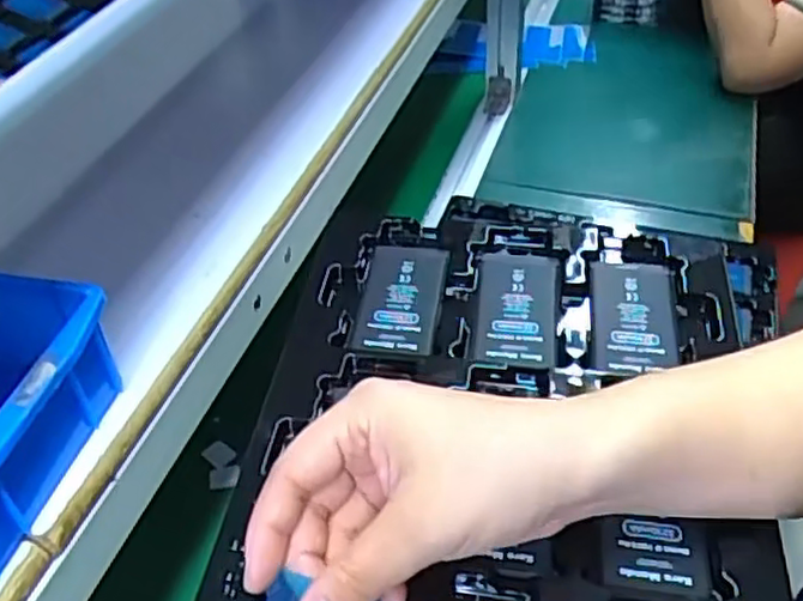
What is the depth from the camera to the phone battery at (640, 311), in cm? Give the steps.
Edges: (632, 263), (632, 374)
Actual span across the line of sight ≈ 5.8 cm
Span in the image = 374 - 263 = 111 px
Focal length ≈ 790 px
Depth = focal length * actual span / span in the image = 790 * 5.8 / 111 = 41.3 cm
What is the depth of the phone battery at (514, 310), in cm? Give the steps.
Edges: (514, 254), (514, 366)
Actual span across the line of sight ≈ 6.0 cm
Span in the image = 366 - 254 = 112 px
Depth = focal length * actual span / span in the image = 790 * 6.0 / 112 = 42.3 cm
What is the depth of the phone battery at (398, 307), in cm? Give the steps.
Edges: (407, 246), (390, 353)
Actual span across the line of sight ≈ 5.9 cm
Span in the image = sqrt((407 - 390)^2 + (353 - 246)^2) = 108 px
Depth = focal length * actual span / span in the image = 790 * 5.9 / 108 = 43.2 cm
